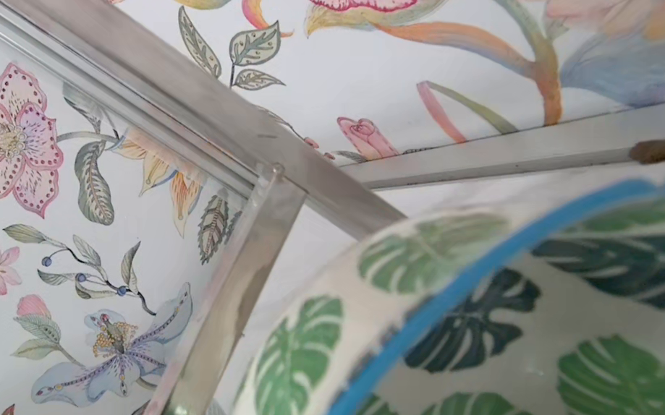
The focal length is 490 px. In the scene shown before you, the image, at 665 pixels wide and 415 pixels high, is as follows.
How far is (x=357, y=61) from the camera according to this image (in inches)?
14.32

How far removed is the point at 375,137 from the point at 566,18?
0.195 metres

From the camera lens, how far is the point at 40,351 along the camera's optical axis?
556 mm

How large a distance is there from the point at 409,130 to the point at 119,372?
47.8cm

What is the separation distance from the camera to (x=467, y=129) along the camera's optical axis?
37.7 centimetres

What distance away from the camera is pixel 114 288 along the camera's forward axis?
0.606 meters

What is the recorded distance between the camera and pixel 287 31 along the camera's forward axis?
366 millimetres

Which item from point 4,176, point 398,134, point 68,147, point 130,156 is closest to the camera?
point 398,134

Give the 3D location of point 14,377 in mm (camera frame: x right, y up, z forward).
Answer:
(-403, -203, 538)

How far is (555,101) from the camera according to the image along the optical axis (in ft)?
1.042

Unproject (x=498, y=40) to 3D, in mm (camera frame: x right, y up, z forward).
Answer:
(85, 85, 296)

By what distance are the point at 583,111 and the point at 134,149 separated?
0.512 metres

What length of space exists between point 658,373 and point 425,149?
0.302 meters

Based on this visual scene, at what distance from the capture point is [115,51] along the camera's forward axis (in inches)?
4.63

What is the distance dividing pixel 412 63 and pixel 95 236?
46.1 cm

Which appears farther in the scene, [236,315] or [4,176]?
[4,176]

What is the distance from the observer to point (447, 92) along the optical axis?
352mm

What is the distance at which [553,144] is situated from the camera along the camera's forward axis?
1.047 feet

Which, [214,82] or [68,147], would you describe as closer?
[214,82]

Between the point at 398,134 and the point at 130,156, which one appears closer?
the point at 398,134

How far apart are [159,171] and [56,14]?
1.833 feet

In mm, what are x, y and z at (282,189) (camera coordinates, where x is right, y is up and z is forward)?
(-16, 5, 141)

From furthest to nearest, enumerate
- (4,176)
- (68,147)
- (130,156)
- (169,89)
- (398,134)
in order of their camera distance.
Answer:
1. (130,156)
2. (68,147)
3. (4,176)
4. (398,134)
5. (169,89)
